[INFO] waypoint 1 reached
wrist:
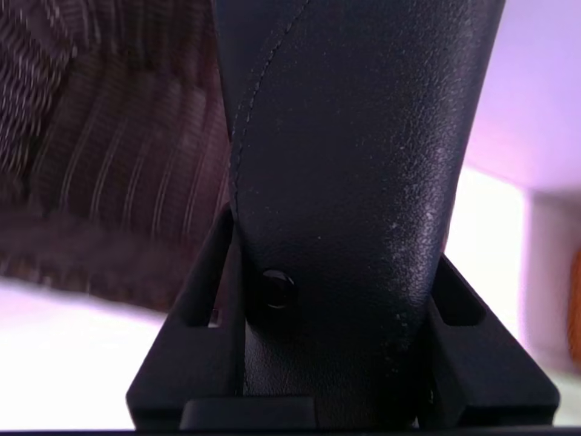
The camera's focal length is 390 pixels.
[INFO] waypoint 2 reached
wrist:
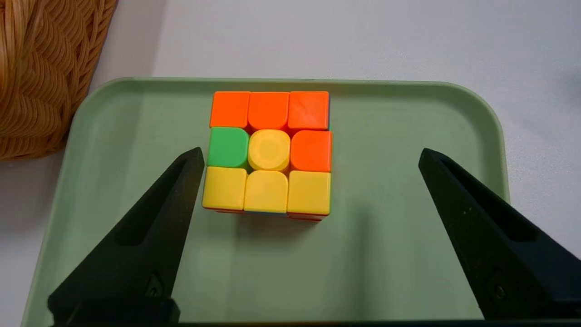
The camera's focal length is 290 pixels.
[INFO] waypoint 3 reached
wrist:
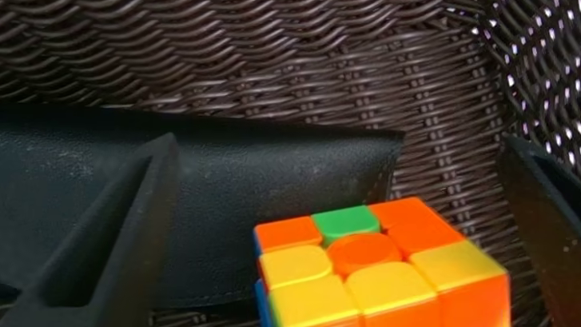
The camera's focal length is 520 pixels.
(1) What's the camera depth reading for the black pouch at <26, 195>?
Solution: 0.169 m.
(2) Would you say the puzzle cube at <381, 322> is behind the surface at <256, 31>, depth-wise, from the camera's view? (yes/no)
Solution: No.
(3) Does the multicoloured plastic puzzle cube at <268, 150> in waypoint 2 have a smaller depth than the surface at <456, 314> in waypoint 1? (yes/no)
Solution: No.
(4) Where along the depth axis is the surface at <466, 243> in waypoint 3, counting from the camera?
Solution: 0.132 m.
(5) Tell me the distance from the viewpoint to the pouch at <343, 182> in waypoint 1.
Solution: 0.085 m.
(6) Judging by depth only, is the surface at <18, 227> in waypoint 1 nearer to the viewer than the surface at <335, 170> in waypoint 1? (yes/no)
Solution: No.
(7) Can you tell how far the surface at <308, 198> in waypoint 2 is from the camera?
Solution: 0.123 m.
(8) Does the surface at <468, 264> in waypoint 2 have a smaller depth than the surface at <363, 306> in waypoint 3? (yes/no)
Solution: Yes.
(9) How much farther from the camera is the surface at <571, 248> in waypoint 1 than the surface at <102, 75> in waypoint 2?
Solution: 0.201 m.
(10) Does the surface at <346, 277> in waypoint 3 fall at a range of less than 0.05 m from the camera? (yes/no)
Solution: No.
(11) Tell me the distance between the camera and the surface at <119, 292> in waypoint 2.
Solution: 0.062 m.
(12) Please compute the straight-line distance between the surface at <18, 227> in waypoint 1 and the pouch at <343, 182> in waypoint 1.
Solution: 0.221 m.
